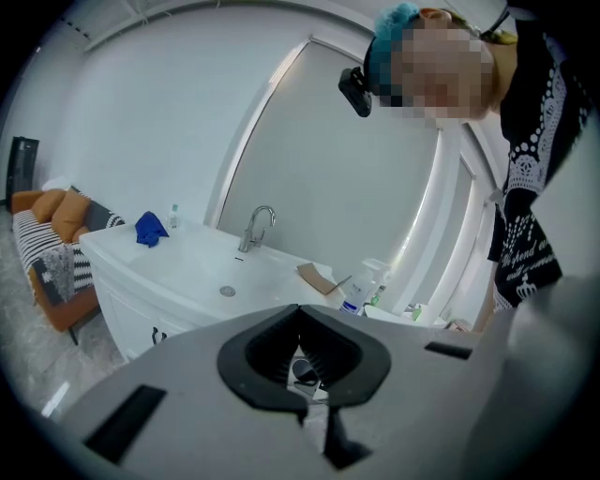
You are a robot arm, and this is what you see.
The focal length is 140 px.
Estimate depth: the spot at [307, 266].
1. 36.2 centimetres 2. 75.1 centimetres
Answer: 2. 75.1 centimetres
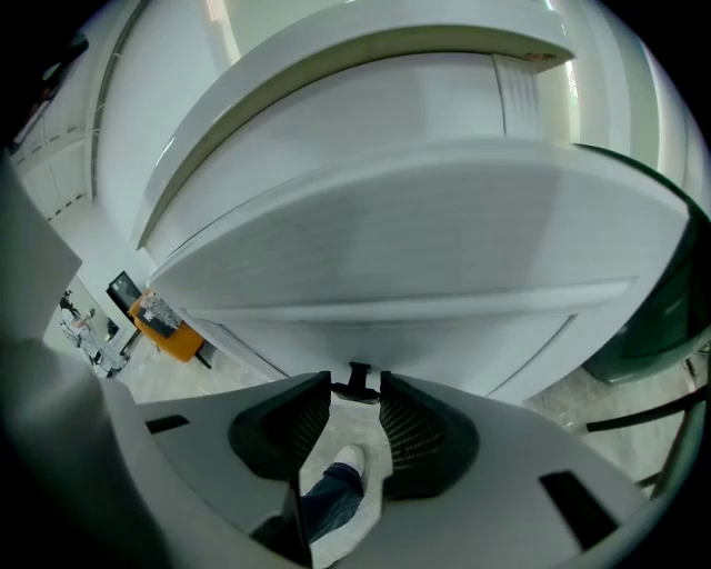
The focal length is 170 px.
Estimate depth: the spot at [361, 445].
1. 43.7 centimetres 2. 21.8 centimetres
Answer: 1. 43.7 centimetres
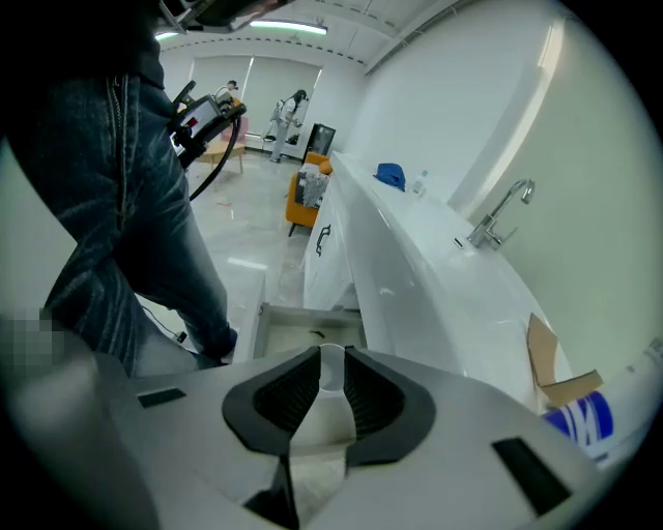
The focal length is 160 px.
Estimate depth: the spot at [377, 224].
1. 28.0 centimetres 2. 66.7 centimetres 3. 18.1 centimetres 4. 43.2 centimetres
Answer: 3. 18.1 centimetres
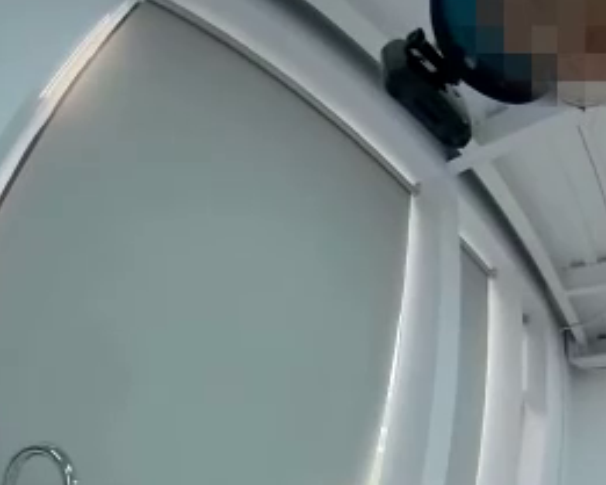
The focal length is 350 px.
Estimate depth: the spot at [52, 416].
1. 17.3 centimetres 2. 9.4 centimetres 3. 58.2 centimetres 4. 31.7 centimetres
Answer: 3. 58.2 centimetres
